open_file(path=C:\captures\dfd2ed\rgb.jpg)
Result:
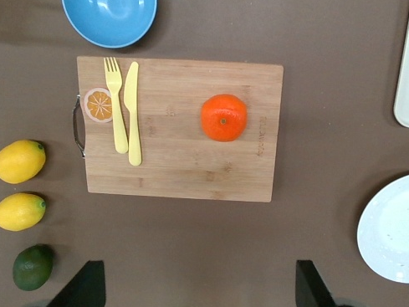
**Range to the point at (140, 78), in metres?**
About 0.521 meters from the camera.

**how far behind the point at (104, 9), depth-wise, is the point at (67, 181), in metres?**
Just about 0.103 meters.

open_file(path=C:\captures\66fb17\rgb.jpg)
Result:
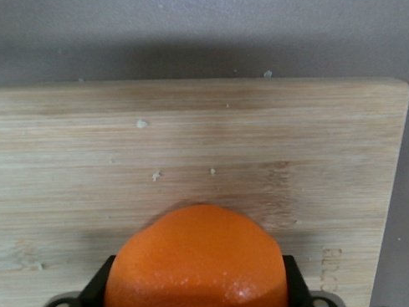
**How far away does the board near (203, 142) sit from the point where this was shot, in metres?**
Depth: 0.140 meters.

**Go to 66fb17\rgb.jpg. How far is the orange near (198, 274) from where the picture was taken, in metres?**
Depth: 0.114 meters.

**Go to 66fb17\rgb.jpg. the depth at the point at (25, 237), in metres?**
Approximately 0.159 meters.

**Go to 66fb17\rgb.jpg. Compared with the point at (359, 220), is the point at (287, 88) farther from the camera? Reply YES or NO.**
NO

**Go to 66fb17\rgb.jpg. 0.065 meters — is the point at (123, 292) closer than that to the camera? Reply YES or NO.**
NO

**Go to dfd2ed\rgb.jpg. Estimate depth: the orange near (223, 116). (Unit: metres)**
Estimated at 0.472 meters.

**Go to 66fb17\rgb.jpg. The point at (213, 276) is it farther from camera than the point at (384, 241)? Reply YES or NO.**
NO

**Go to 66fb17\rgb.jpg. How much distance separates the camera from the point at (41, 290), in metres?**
It's roughly 0.172 meters from the lens.

